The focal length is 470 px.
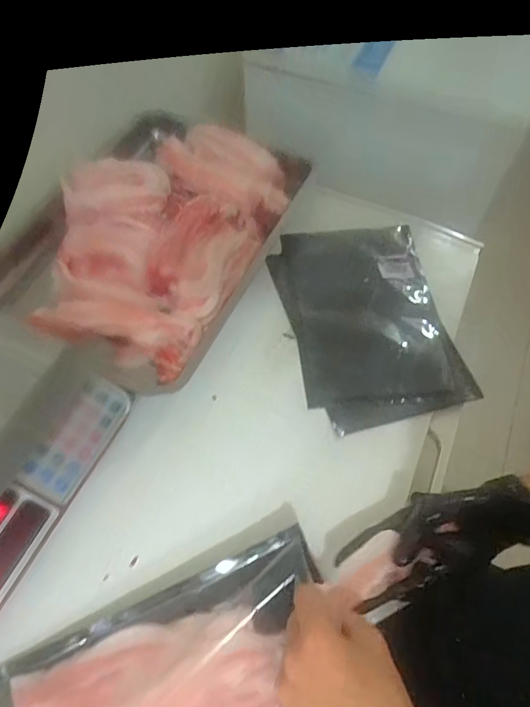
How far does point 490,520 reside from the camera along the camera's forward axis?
451 mm

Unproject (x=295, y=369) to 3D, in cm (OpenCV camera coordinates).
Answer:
(3.8, 2.0, 60.1)

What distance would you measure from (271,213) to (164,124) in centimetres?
25.5

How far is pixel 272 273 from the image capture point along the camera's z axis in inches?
27.70

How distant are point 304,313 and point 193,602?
377 millimetres

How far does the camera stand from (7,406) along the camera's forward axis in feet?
1.529

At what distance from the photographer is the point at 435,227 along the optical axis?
722mm

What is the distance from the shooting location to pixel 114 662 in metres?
0.422

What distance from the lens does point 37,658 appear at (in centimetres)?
43.1

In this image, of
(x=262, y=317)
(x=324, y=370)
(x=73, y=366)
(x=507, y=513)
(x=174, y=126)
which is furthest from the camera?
(x=174, y=126)

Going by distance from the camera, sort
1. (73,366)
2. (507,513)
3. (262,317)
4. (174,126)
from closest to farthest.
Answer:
(507,513) < (73,366) < (262,317) < (174,126)

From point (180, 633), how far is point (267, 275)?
0.464 m

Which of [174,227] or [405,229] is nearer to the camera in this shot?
[174,227]

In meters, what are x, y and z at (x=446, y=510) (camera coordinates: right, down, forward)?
(0.171, 0.148, 0.448)

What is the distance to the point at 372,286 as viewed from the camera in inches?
26.39

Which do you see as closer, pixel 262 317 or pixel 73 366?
pixel 73 366

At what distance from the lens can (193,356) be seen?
60.9 cm

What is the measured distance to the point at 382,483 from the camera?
1.819ft

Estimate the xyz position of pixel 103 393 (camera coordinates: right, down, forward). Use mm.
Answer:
(-177, 43, 519)

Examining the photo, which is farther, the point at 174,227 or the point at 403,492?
the point at 174,227

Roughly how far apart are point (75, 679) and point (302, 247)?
56.8cm

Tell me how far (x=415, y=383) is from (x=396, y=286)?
15.6 cm

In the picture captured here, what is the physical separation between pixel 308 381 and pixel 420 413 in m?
0.144
